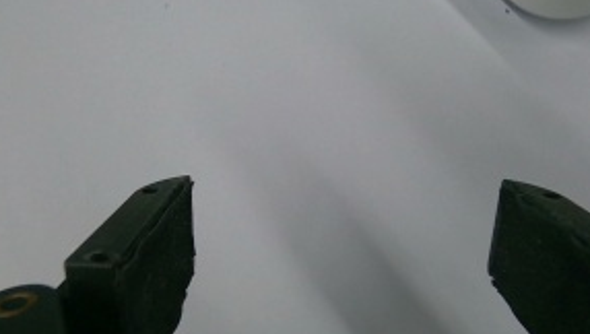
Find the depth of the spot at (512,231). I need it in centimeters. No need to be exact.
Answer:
9 centimeters
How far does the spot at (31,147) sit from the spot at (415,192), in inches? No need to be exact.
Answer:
6 inches
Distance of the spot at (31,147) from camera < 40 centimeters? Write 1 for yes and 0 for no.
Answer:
1
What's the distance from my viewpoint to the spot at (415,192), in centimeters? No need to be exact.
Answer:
15 centimeters
